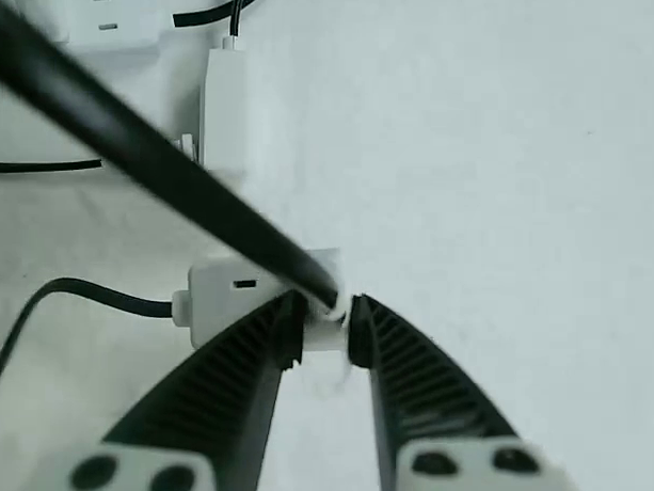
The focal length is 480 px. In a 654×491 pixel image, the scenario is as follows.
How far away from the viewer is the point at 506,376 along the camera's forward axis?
24.1 cm

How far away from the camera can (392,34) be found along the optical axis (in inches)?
9.05

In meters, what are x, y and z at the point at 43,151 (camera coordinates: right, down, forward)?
(-0.116, -0.038, 0.196)

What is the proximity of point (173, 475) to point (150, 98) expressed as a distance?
0.564 ft

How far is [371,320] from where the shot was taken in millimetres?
119

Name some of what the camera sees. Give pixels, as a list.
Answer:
- plug (226,295)

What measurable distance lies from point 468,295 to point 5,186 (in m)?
0.208

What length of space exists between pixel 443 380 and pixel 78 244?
0.164 m

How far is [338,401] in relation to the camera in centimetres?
22.1

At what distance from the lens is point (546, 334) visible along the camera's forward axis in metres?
0.246

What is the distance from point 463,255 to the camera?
236 mm

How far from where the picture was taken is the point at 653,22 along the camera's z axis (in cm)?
26.1

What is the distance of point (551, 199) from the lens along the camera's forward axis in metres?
0.247

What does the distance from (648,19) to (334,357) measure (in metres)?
0.245

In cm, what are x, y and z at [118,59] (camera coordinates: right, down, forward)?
(-8.7, -7.8, 20.2)

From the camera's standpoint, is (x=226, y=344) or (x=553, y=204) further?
(x=553, y=204)

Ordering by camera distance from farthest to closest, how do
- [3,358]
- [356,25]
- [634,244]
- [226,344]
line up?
[634,244], [356,25], [3,358], [226,344]

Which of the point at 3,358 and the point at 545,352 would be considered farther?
the point at 545,352
